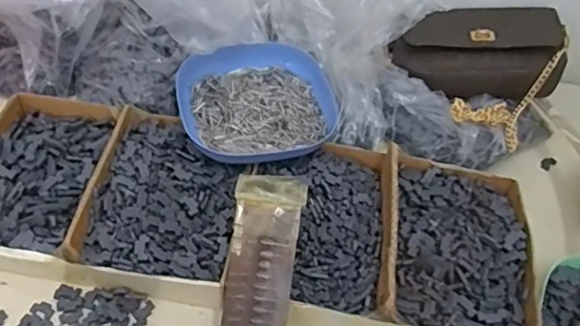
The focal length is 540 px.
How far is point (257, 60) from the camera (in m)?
0.505
